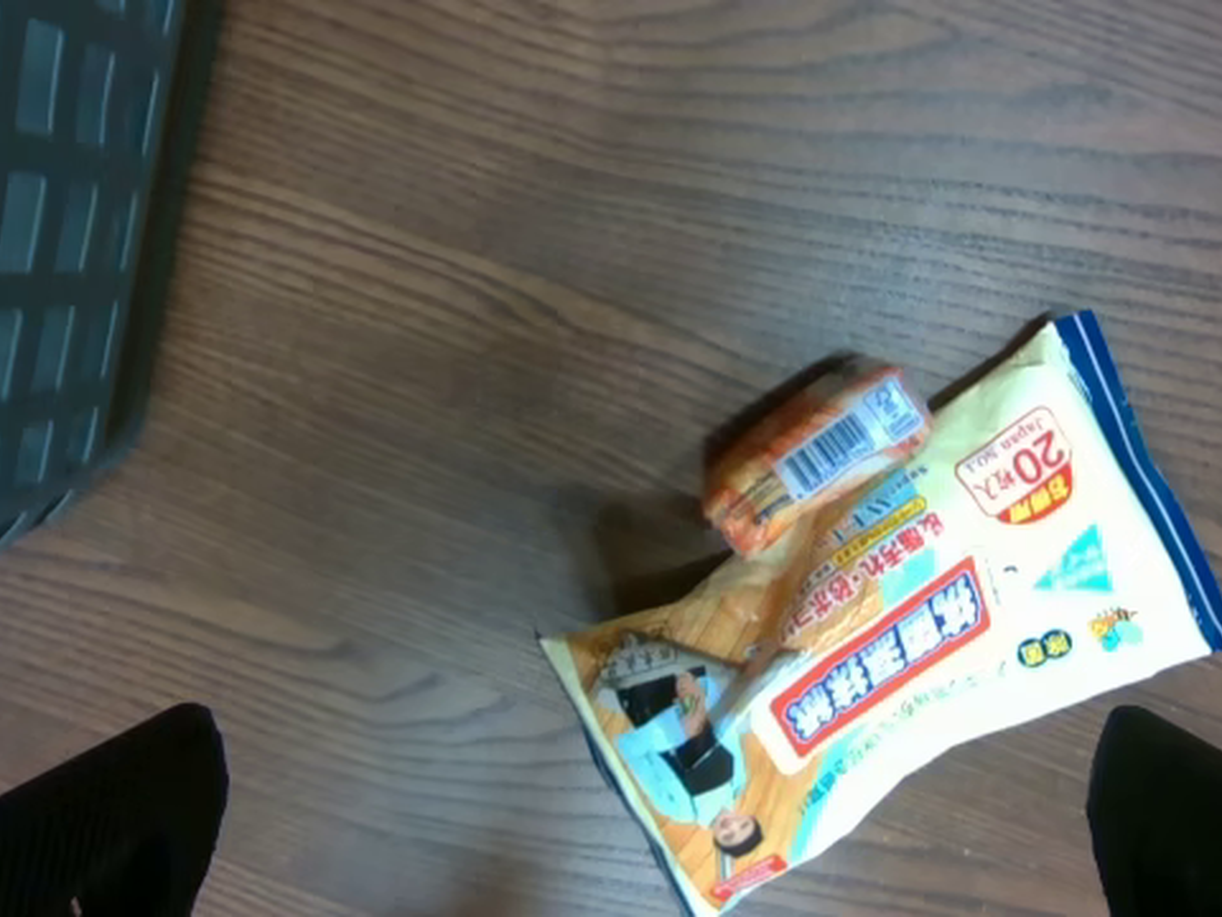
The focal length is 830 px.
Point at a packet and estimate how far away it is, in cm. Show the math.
Position in the image: (981, 587)
Endpoints: (596, 761), (1161, 479)
Apparent span = sqrt((1161 - 596)^2 + (761 - 479)^2) = 631 px
Real span ≈ 21.9 cm
Distance = focal length * real span / apparent span = 830 * 21.9 / 631 = 28.8 cm
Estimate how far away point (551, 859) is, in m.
0.35
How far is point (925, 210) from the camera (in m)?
0.29
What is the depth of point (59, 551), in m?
0.34
